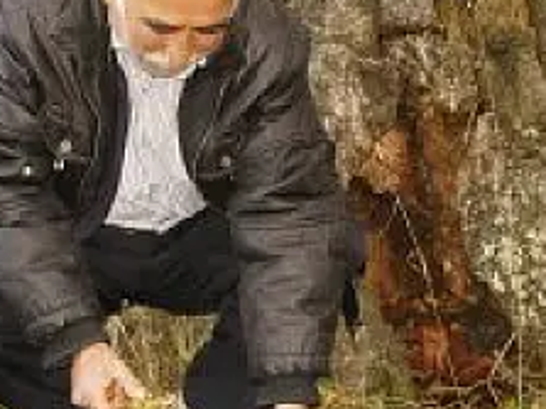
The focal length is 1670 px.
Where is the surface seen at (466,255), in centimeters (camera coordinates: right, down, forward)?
(56, 15, 485)

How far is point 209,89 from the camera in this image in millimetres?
3714

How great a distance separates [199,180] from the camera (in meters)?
3.81

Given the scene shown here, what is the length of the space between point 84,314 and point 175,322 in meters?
1.34

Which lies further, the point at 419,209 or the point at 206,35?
the point at 419,209

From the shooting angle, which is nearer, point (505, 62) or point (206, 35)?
point (206, 35)

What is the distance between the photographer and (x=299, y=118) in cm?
378

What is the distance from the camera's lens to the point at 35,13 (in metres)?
3.67

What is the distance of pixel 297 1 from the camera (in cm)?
480

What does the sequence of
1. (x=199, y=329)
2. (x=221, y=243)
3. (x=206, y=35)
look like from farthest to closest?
(x=199, y=329), (x=221, y=243), (x=206, y=35)

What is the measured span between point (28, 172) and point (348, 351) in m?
1.45

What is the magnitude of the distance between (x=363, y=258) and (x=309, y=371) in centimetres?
42

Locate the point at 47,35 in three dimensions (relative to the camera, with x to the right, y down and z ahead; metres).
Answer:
(-0.49, -0.37, 3.65)

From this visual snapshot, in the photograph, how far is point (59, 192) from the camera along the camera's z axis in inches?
155

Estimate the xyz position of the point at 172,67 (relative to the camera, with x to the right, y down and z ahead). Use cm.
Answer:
(-21, -29, 356)

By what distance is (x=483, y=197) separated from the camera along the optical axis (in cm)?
485

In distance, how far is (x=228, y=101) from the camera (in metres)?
3.71

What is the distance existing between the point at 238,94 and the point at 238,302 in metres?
0.69

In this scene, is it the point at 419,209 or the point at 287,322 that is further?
the point at 419,209

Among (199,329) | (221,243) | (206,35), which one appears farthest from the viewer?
(199,329)

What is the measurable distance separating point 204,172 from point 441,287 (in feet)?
4.35

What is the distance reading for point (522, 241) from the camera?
4.85 m

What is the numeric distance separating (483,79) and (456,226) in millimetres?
438
